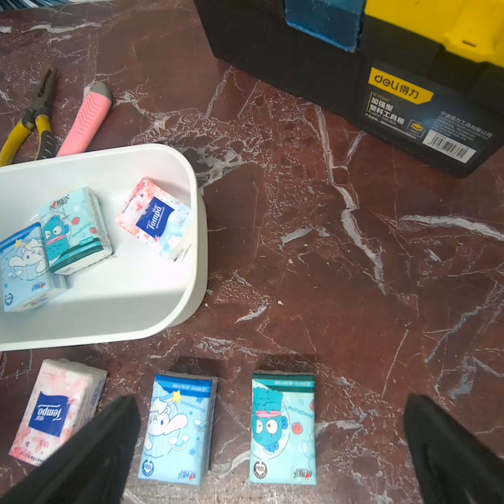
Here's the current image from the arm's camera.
(1) Suppose you drive the end effector forward by 210 millimetres. Would you still come up short of the white storage box near column 48, row 338? Write 1 for yes and 0 for no.
Solution: 0
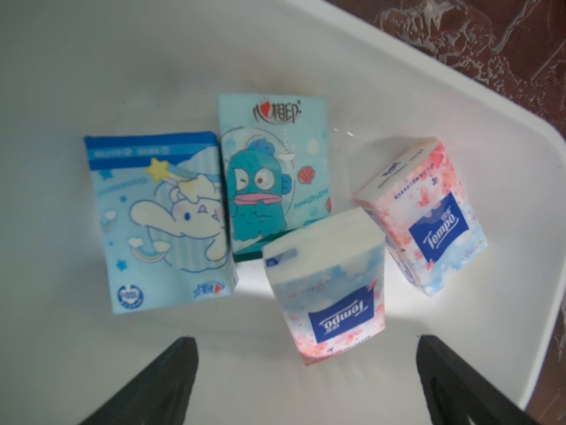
(2) Suppose you drive the end effector forward by 10 millimetres. Would you still come up short of the blue packet near column 159, row 221? Write 1 for yes and 0 for no.
Solution: 1
